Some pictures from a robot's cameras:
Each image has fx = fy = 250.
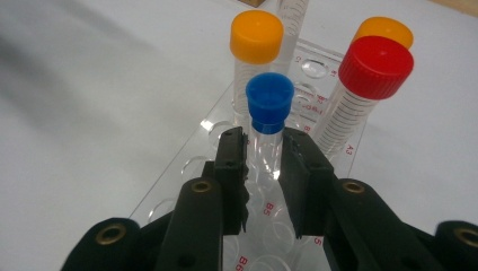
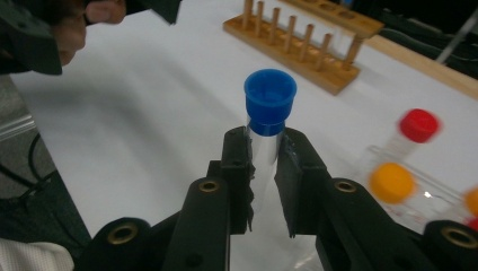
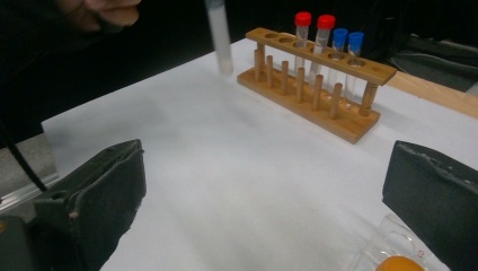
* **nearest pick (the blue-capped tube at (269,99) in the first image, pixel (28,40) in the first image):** The blue-capped tube at (269,99) in the first image.
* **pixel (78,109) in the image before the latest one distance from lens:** 12 inches.
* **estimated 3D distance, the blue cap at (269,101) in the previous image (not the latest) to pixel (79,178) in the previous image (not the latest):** 10 inches.
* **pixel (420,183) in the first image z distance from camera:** 8 inches.
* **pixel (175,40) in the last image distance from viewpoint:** 38 inches.
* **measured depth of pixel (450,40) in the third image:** 68 inches.
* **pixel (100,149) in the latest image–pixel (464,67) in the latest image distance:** 81 inches.
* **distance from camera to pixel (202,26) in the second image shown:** 18 inches.
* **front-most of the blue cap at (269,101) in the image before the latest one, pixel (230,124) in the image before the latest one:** The blue cap at (269,101) in the image before the latest one.
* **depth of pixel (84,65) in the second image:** 14 inches.
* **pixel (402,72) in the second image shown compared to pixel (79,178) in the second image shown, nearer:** Pixel (79,178) in the second image shown.
